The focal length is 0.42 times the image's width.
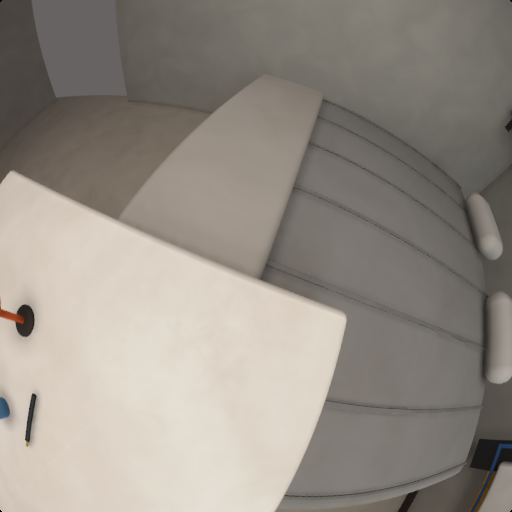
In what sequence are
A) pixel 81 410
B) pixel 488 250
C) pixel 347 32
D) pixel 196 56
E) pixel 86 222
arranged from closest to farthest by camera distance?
pixel 81 410
pixel 86 222
pixel 488 250
pixel 347 32
pixel 196 56

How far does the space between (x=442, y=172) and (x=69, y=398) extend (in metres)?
2.039

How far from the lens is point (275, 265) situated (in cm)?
53.8

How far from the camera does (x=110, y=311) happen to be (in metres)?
0.321

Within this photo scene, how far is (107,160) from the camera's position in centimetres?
143.8

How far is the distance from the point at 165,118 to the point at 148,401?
2326mm

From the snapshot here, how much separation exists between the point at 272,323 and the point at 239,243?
20.0 cm

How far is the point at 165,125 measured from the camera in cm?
170.7

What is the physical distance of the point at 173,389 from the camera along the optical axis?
291 millimetres

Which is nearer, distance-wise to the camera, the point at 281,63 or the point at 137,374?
the point at 137,374

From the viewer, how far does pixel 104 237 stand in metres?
0.374

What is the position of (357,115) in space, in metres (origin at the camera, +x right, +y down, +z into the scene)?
(0.625, -0.866, 1.042)

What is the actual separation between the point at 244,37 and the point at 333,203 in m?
1.641

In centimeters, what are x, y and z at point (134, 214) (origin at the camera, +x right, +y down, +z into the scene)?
(-29.9, -10.2, 47.2)

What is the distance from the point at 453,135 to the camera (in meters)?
1.087

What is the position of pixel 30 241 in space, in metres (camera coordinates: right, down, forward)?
(-0.558, -0.036, 0.328)

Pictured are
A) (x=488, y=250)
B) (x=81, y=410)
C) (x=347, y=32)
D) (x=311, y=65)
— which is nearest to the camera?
(x=81, y=410)

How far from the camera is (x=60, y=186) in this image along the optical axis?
49.74 inches

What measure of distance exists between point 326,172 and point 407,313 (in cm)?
56.5

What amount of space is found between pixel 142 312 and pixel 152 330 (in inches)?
1.44

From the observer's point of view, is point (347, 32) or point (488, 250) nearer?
point (488, 250)

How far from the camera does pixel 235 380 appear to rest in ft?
1.037

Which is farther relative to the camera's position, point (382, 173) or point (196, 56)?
point (196, 56)
